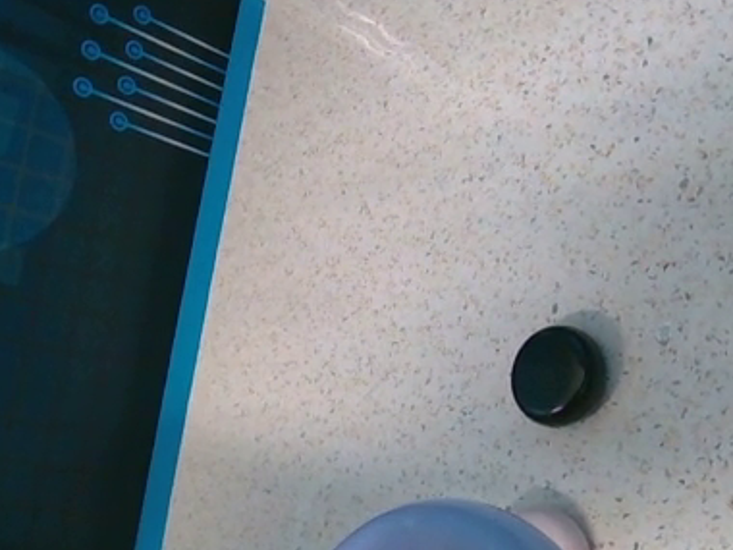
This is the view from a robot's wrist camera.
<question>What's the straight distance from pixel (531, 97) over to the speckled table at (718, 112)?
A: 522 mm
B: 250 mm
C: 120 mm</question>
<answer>C</answer>
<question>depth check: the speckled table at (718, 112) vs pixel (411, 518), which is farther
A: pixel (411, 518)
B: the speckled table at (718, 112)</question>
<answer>B</answer>
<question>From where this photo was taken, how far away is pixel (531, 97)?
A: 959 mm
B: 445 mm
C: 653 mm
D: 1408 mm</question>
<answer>B</answer>
